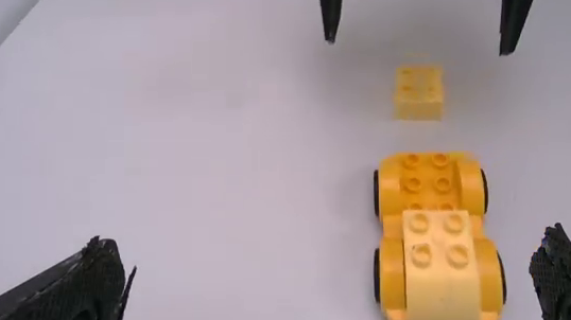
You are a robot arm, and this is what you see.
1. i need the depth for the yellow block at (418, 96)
Approximately 28 cm.
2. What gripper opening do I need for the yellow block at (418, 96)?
I'd put it at 3 cm.
